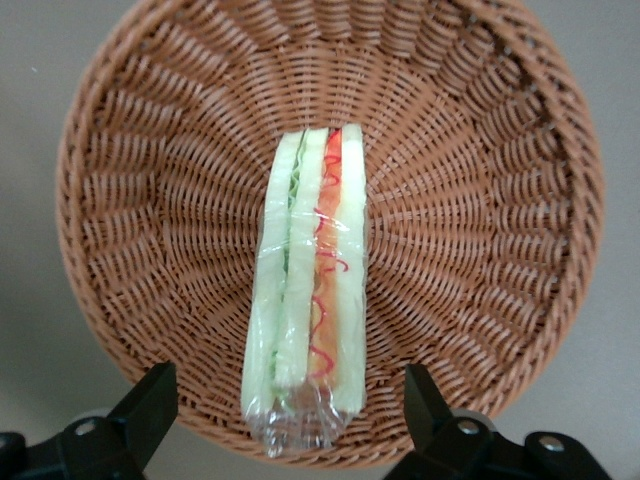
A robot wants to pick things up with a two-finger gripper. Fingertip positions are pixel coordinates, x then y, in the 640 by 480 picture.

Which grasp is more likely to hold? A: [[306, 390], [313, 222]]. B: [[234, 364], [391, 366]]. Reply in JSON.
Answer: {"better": "B", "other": "finger_hits_object"}

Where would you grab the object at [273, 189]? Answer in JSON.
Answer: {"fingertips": [[223, 309], [400, 311]]}

